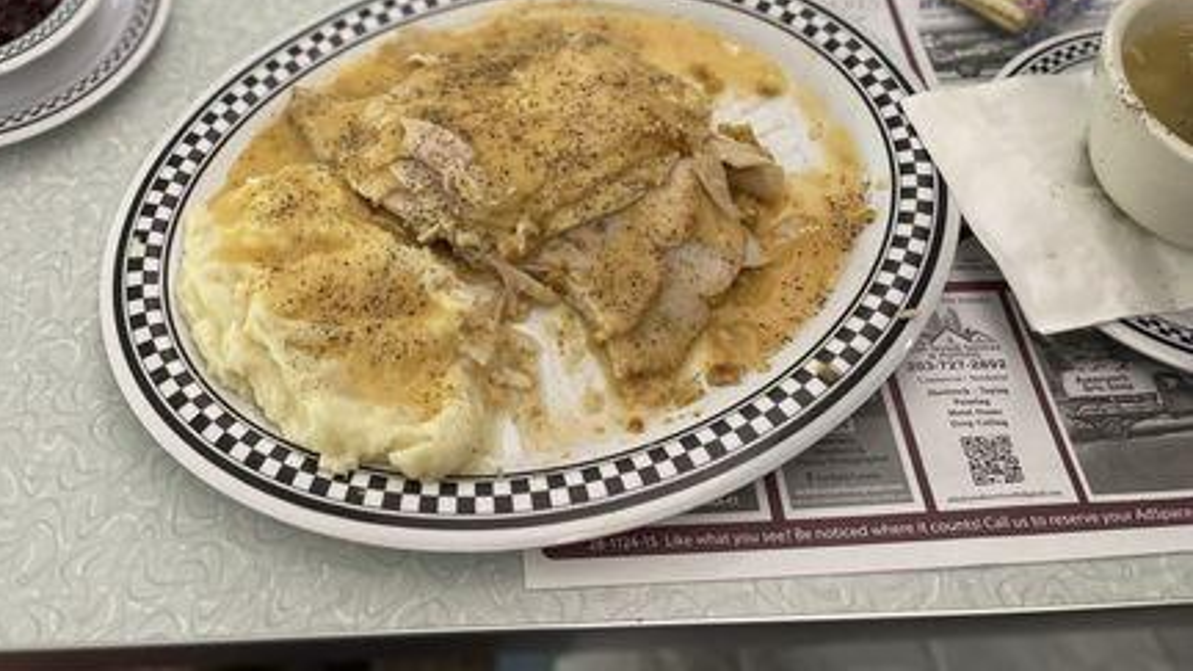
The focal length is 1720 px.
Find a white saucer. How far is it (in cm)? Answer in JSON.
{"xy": [20, 86], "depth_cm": 70.3}
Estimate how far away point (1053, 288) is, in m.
0.60
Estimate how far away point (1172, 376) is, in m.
0.60
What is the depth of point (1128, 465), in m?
0.58
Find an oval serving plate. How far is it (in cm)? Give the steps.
Position in the image: (608, 462)
Edge pixels: (111, 354), (956, 214)
Apparent span = √((956 - 111)² + (354 - 214)²) = 857 px
Physical span ≈ 29.8 cm
Distance from the camera = focal length × physical span / apparent span = 1720 × 29.8 / 857 = 59.8 cm
